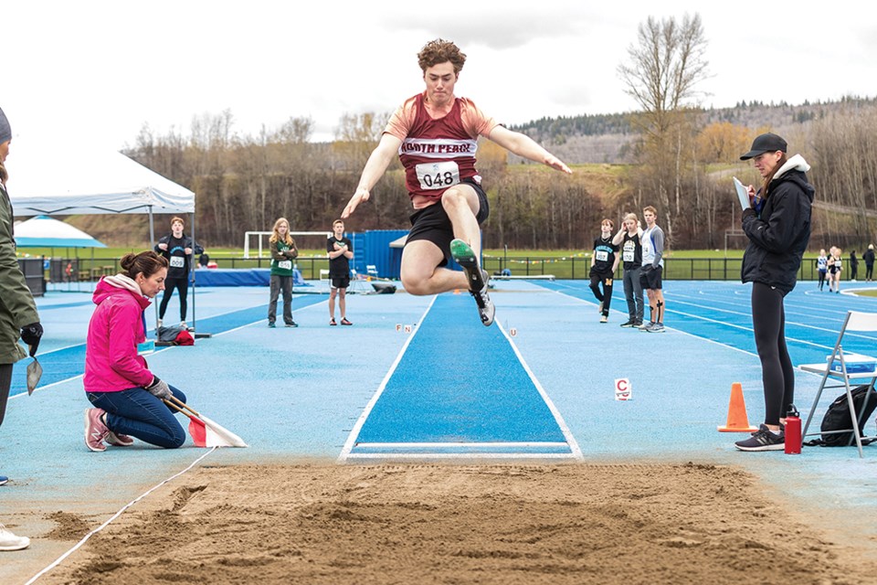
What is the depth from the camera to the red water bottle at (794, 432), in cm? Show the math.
Edge pixels: (793, 403), (792, 454)
Physical size across the view ≈ 34.0 cm
Apparent size = √((793 - 792)² + (454 - 403)²) = 51 px
Focal length ≈ 960 px
Distance from the camera = focal length × physical size / apparent size = 960 × 34.0 / 51 = 640.0 cm
